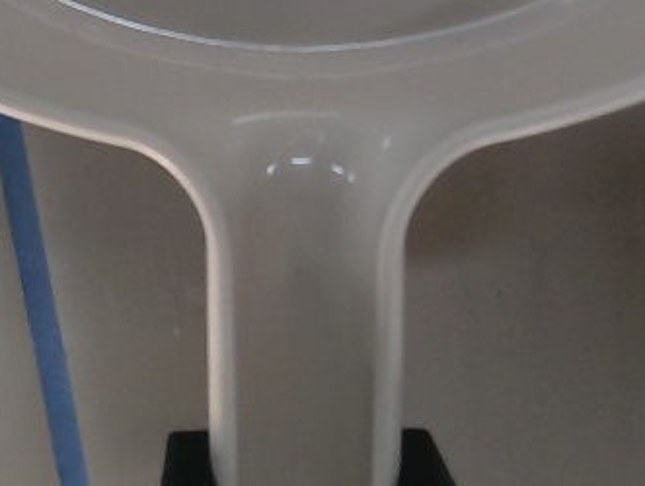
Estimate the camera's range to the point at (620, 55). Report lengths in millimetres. 159
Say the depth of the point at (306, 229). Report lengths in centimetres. 14.6
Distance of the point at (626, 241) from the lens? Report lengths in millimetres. 258
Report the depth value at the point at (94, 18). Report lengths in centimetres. 18.7
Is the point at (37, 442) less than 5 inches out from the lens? Nope.
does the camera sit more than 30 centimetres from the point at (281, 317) Nope.
